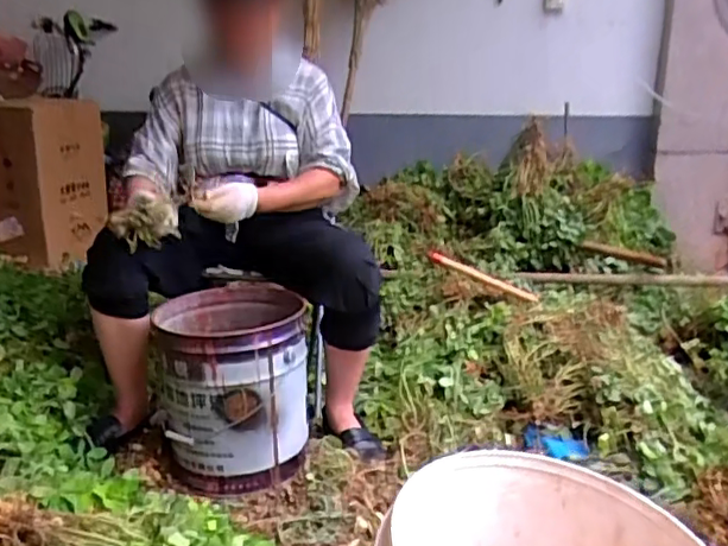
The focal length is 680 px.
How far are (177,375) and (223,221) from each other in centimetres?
33.5

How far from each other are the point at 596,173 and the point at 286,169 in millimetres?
1258

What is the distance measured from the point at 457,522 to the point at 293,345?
574 mm

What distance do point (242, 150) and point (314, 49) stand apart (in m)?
1.234

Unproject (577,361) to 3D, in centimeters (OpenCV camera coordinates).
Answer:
(50.3, 20.8, 160.0)

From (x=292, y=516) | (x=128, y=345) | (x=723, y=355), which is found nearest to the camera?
(x=292, y=516)

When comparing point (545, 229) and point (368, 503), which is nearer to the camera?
point (368, 503)

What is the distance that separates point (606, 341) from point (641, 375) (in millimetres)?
148

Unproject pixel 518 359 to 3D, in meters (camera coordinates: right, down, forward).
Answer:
(0.366, 0.204, 1.615)

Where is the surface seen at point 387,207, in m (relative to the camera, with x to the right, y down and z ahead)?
(0.086, -0.240, 2.476)

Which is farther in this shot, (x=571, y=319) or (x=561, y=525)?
(x=571, y=319)

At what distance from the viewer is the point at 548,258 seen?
2150 mm

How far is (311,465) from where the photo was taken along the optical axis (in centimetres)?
126.3

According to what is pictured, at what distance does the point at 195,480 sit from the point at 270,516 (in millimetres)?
179

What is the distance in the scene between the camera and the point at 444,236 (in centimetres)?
242.2

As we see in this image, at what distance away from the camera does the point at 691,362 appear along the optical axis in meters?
1.774

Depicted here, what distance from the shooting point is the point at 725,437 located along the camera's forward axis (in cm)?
115.0

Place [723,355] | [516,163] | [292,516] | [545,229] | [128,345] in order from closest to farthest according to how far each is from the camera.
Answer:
[292,516] → [128,345] → [723,355] → [545,229] → [516,163]

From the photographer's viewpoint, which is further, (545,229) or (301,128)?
(545,229)

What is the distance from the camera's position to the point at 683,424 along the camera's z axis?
1.414m

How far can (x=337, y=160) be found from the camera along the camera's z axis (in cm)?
150.5

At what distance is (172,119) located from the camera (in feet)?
5.313

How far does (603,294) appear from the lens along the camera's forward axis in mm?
2019
